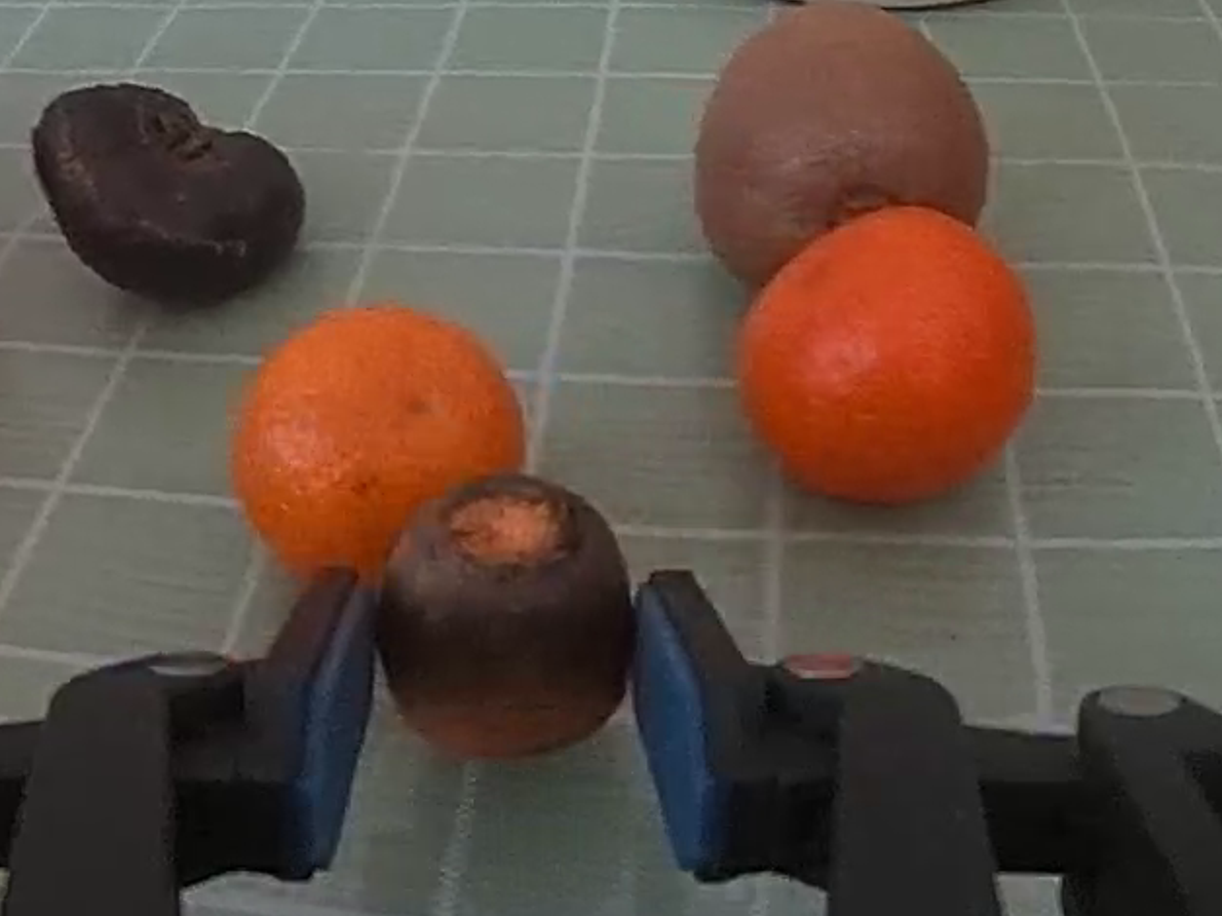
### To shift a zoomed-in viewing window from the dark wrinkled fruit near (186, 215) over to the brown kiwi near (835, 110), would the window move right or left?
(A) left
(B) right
(B)

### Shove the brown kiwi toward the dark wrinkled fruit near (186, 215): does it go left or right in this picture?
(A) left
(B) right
(A)

